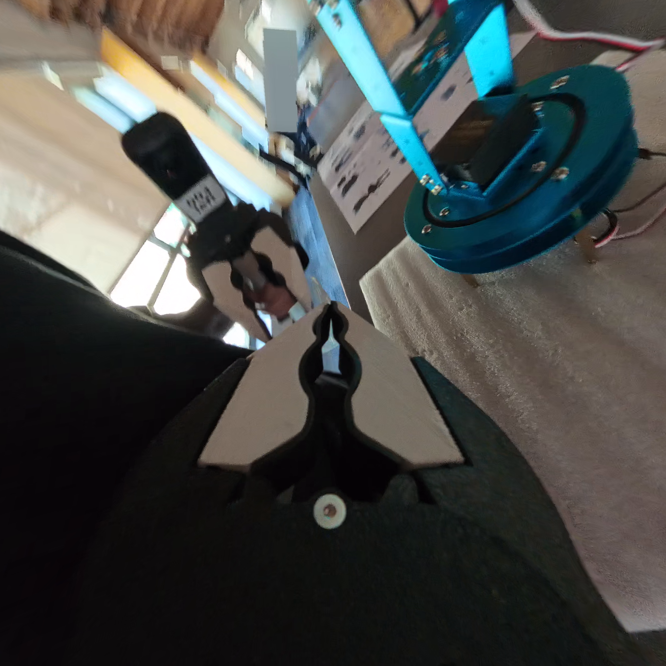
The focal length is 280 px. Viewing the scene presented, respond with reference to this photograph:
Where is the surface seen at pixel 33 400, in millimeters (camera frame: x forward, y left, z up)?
(172, 184, -41)

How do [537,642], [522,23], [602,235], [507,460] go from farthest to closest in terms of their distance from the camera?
1. [522,23]
2. [602,235]
3. [507,460]
4. [537,642]

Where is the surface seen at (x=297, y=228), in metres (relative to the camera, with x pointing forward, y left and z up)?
(4.053, 0.511, 1.522)

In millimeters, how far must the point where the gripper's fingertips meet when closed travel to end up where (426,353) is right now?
119

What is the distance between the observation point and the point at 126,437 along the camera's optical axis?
0.649ft

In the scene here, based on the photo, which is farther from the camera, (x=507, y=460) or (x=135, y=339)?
(x=135, y=339)

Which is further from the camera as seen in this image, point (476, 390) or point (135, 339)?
point (135, 339)

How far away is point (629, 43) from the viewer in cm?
21.8

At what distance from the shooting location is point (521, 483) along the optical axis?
0.060 metres

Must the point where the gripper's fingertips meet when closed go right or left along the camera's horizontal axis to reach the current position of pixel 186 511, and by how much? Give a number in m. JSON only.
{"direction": "left", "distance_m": 0.028}

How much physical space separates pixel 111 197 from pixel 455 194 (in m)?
2.842

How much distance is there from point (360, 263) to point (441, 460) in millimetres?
338

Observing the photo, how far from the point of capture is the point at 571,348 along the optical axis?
162 millimetres

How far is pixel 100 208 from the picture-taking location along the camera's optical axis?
201.2 centimetres

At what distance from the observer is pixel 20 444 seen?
0.514 feet

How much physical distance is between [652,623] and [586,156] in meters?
0.194

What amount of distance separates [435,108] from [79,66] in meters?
4.510

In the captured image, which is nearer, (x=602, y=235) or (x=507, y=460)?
(x=507, y=460)

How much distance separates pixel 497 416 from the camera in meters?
0.176

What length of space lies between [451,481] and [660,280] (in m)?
0.180

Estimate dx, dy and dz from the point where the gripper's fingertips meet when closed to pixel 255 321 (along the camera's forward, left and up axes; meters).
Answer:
(0.044, 0.053, -0.007)

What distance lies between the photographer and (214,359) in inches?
11.42

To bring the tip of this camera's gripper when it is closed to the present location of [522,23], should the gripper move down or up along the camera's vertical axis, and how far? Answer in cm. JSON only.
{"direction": "up", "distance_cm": 35.3}

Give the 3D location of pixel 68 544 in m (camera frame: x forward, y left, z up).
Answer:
(0.149, 0.142, -0.113)

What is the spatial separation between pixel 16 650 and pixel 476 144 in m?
0.324

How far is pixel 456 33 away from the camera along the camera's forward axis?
126 mm

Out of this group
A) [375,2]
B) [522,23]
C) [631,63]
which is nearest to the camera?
[631,63]
